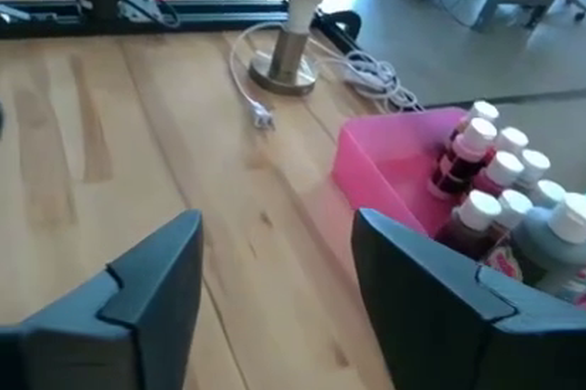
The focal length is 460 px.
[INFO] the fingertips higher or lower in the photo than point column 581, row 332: Higher.
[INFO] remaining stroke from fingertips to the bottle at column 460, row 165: 36.4 centimetres.
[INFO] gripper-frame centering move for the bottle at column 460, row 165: Right 22.1 centimetres, down 13.1 centimetres.
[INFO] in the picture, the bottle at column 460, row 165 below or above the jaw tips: Above.
